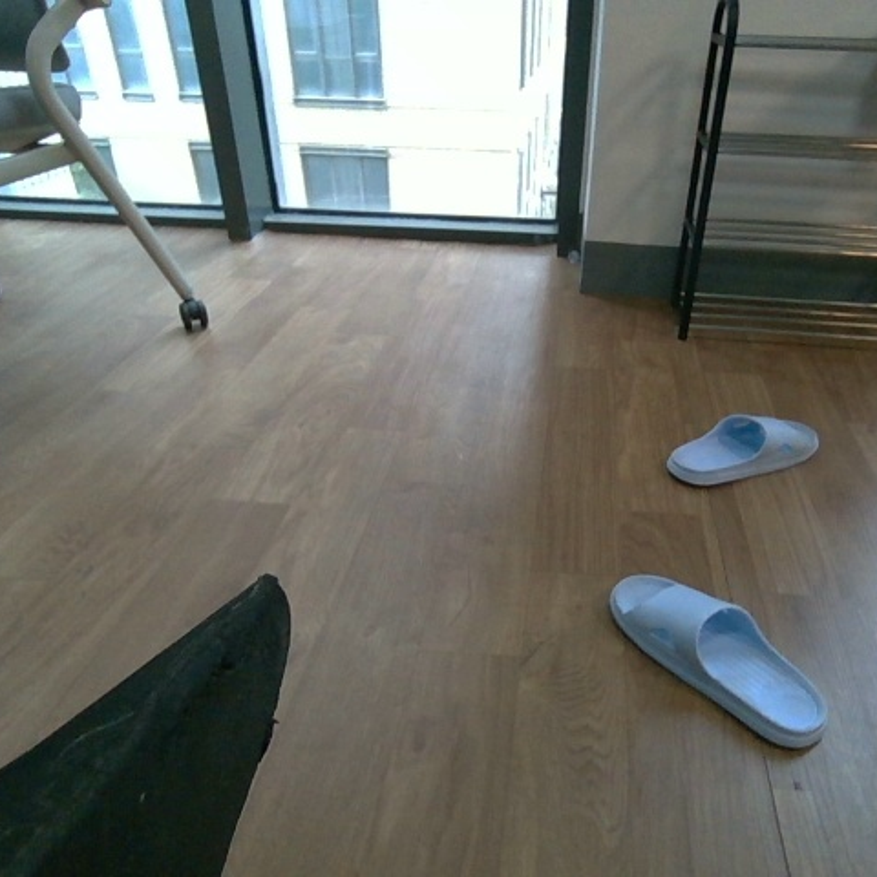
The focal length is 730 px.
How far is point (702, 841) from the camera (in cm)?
58.0
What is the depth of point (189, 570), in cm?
82.0
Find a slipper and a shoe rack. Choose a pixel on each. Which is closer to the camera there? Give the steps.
Slipper: pixel (702, 638), depth ≈ 69.8 cm
Shoe rack: pixel (839, 327), depth ≈ 146.8 cm
Compare the depths: 69.8 < 146.8
Closer to the camera: slipper
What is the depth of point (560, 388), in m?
1.224
